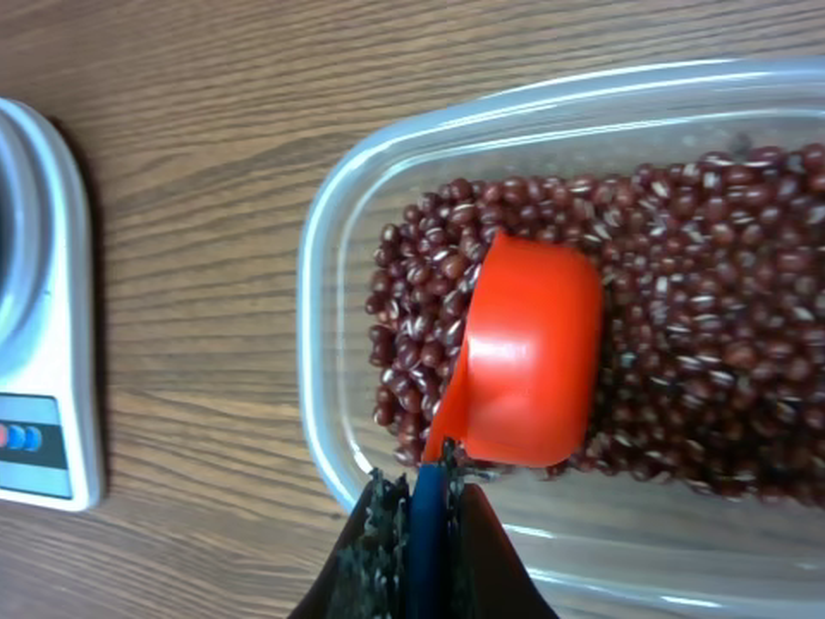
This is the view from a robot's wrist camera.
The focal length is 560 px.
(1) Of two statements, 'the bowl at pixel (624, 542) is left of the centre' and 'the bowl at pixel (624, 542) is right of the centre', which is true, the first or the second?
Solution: The second.
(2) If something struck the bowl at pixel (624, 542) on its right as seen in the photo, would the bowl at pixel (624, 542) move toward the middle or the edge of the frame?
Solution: The middle.
